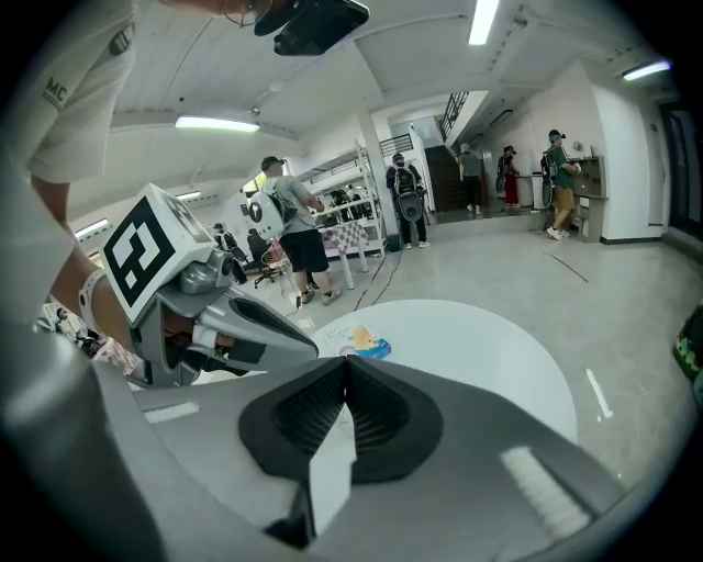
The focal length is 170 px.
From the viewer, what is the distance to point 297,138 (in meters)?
2.90

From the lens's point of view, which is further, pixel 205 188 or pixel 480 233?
pixel 205 188

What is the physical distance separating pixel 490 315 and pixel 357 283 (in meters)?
1.91

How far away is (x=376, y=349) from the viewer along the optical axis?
0.30 m

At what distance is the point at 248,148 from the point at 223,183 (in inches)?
75.31

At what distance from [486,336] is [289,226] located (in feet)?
5.45

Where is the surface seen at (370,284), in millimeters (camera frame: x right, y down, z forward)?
(273, 105, 2031)

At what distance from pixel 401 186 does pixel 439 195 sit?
297.8 cm

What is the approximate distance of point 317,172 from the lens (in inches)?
117.63

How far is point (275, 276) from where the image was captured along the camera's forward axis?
12.074 ft

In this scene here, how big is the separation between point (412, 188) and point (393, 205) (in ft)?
1.76

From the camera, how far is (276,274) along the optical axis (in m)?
3.69

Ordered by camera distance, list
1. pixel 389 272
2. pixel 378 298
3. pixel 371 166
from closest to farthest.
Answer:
pixel 378 298 → pixel 389 272 → pixel 371 166

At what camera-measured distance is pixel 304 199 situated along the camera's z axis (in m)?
1.47

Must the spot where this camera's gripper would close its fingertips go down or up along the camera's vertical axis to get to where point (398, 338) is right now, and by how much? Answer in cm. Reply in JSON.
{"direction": "down", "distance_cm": 7.3}

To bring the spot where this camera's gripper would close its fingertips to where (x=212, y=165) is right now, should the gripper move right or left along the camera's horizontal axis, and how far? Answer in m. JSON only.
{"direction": "left", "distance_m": 2.966}

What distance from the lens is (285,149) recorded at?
3186 mm

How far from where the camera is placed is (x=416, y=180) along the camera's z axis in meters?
2.37

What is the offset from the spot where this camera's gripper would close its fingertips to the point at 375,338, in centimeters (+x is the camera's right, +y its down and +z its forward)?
(6.1, 7.4, 21.8)

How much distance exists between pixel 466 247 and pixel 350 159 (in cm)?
251.0

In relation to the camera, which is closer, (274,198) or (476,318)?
(476,318)

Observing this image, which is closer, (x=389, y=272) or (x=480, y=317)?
(x=480, y=317)

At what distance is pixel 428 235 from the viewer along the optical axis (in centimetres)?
294.3

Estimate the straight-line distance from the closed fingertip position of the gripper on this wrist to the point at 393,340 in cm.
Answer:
24.2

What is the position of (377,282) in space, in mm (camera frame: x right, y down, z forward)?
(355, 78, 2030)

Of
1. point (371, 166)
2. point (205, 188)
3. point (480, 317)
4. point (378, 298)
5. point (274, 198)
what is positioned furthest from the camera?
point (205, 188)

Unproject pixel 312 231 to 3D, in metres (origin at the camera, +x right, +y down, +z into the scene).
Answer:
(-0.370, -0.465, 1.650)
